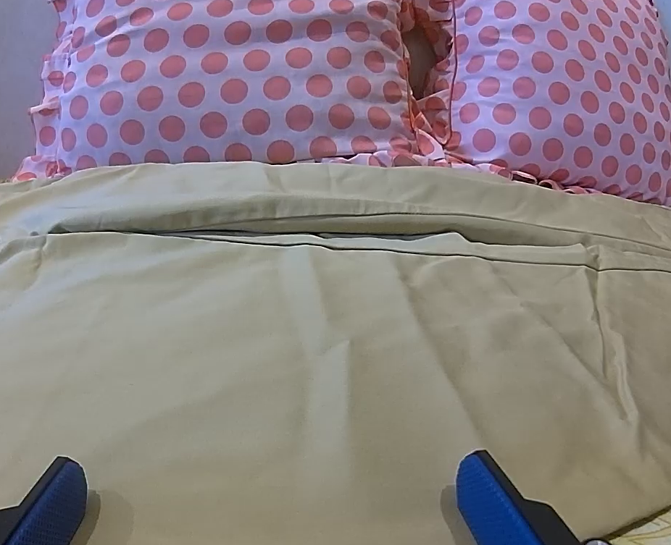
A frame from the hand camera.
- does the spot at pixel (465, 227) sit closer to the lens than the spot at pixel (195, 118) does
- yes
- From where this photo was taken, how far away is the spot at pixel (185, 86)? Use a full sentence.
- The range from the camera to the spot at pixel (185, 86) is 17.0 inches.
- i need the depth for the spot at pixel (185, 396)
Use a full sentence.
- In camera coordinates, the spot at pixel (185, 396) has a depth of 5.6 inches.
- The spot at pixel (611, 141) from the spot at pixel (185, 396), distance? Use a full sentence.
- The spot at pixel (611, 141) and the spot at pixel (185, 396) sit about 22.5 inches from each other.
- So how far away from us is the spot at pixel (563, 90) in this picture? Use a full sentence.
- The spot at pixel (563, 90) is at a depth of 18.4 inches.
